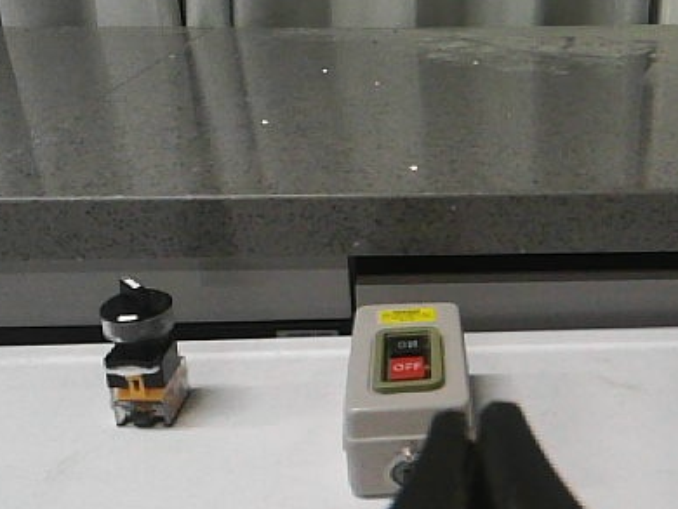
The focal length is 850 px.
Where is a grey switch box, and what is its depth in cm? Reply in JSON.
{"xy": [407, 367], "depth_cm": 40.7}
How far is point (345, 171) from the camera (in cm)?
54.6
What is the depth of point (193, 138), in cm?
61.3
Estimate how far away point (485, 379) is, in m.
0.494
